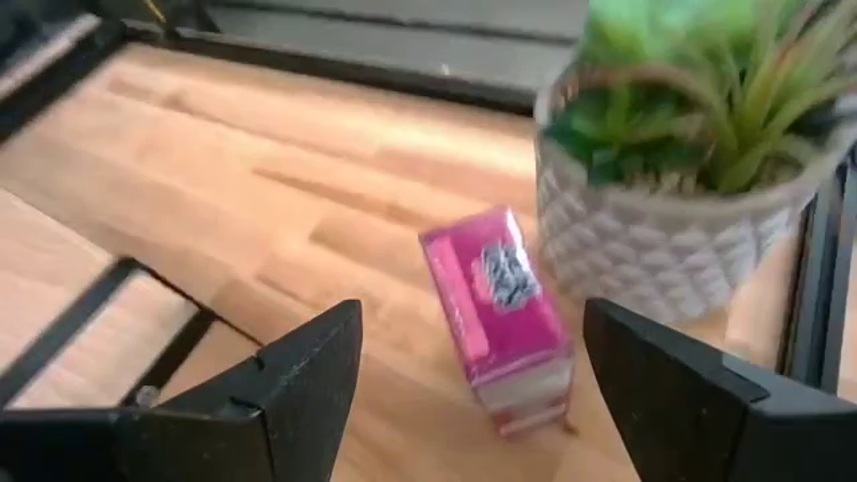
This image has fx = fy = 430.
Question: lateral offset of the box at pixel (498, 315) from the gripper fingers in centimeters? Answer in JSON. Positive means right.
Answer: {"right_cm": 1.4}

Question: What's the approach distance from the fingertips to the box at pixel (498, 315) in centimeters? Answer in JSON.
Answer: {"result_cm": 4.7}

